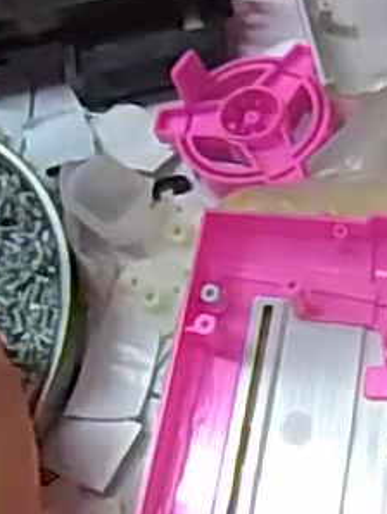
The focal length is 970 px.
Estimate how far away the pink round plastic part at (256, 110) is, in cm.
30.1
